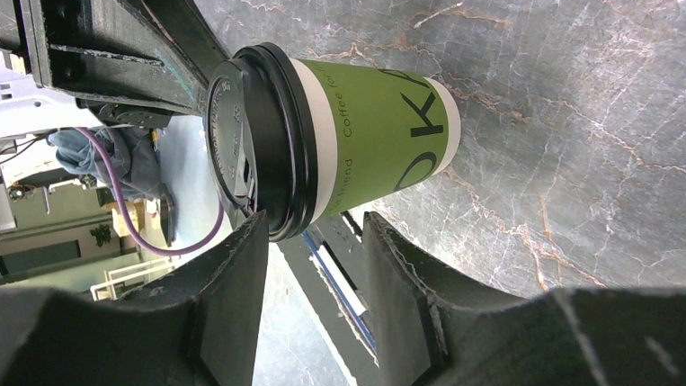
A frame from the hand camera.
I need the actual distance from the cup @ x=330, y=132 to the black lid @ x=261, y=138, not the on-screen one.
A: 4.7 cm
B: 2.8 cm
B
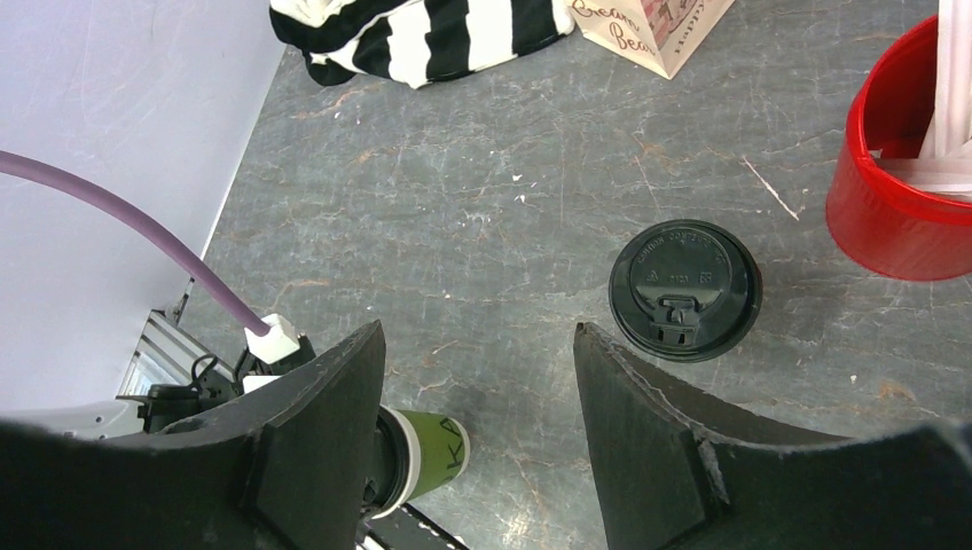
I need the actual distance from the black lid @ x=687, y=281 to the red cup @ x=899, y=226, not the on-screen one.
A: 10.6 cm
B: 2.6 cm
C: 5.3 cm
A
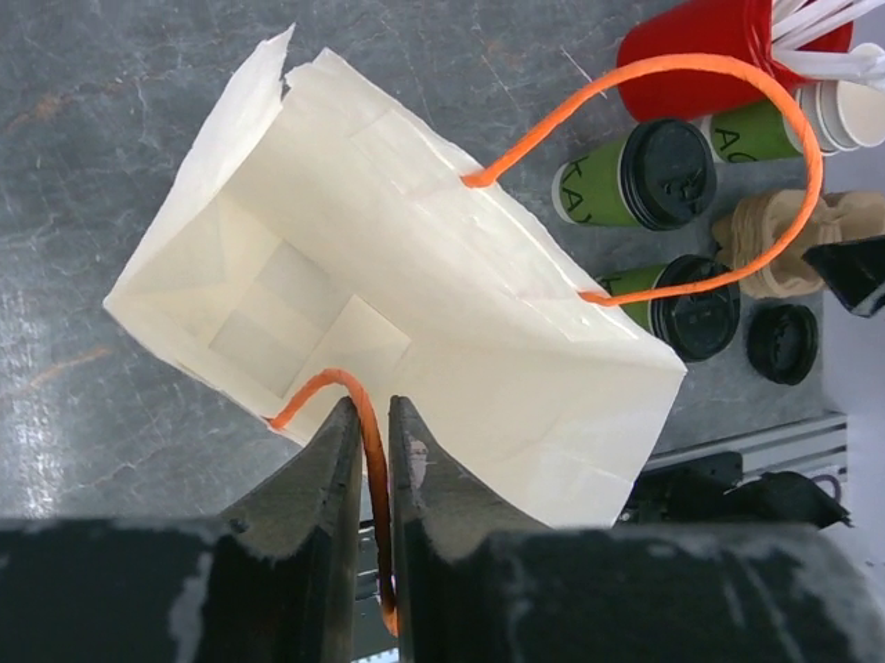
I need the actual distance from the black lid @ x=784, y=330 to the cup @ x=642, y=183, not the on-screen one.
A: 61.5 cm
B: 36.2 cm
B
